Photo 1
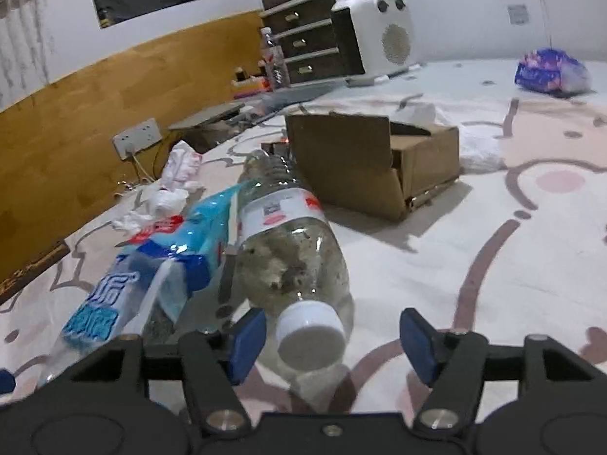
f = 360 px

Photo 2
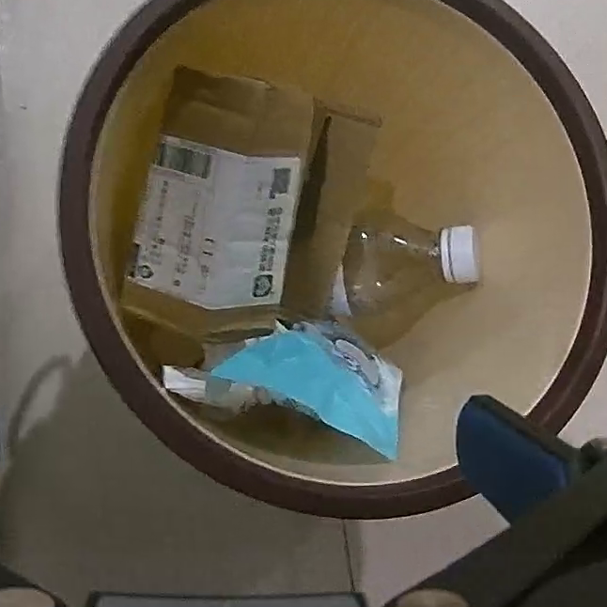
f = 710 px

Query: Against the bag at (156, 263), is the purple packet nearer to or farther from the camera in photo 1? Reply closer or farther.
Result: farther
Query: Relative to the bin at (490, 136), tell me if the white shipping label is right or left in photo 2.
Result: left
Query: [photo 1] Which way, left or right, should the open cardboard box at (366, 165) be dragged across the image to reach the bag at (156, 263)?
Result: left
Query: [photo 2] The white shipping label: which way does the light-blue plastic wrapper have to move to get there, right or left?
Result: left
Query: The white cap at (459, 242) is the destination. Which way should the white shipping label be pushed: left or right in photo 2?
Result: right
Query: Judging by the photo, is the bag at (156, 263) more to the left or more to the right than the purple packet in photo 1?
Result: left
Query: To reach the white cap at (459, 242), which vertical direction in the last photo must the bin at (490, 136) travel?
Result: down
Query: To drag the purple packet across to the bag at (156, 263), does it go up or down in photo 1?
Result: down
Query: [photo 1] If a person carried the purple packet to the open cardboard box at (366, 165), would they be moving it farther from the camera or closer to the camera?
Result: closer
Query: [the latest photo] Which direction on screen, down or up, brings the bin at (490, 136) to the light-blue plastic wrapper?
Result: down
